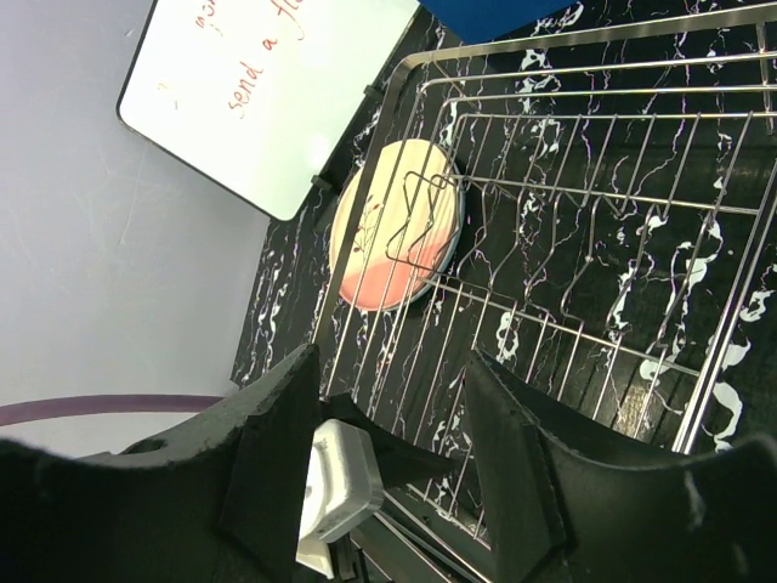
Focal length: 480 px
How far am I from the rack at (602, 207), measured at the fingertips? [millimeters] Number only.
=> 312
